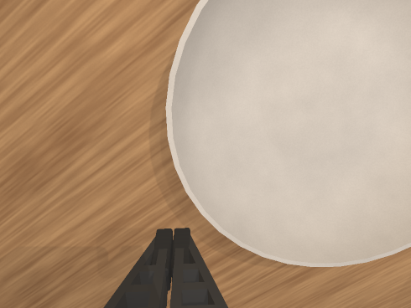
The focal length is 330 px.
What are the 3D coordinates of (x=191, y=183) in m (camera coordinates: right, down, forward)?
(-0.008, 0.017, 0.191)

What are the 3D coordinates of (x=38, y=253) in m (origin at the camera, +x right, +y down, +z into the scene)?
(-0.131, 0.078, 0.253)

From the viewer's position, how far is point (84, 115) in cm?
21.7

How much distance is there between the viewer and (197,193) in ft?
0.634

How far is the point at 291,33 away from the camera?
19.9 centimetres

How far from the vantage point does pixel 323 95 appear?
0.212 m

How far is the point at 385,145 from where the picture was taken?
0.734 ft

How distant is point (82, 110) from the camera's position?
8.51 inches

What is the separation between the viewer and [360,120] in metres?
0.219

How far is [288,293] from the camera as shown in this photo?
27.1 cm

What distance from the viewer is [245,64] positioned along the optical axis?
203mm
